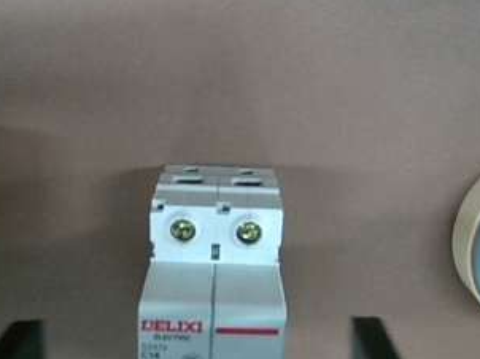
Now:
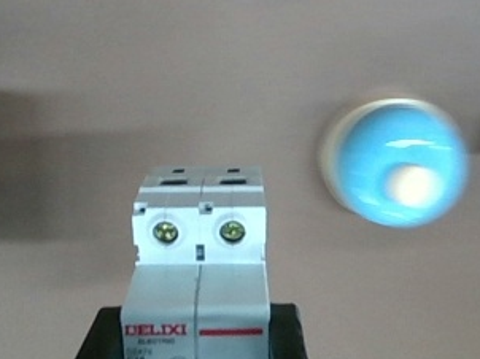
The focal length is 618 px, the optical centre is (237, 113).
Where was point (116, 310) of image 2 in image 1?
on the gripper
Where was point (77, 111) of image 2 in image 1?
[99, 158]
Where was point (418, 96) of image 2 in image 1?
out of view
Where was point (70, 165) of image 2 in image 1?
[87, 236]
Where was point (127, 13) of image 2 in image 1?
[180, 16]
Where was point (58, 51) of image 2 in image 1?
[76, 69]
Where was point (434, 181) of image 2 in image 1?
out of view
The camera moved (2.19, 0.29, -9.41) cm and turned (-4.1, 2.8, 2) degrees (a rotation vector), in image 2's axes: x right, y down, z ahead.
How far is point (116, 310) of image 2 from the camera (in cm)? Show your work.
Match in image 1: it moves with the camera, so can't triangulate
Depth by eye ≈ 15.6 cm
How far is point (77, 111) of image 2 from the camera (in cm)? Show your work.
Match in image 1: (99, 158)
Lens distortion: small
Without the rotation = (99, 158) rotated by (4.1, -2.8, -2) degrees = (68, 119)
Shift in x = 68 − 77 = -9 px, too small to triangulate
Depth by eye ≈ 29.6 cm
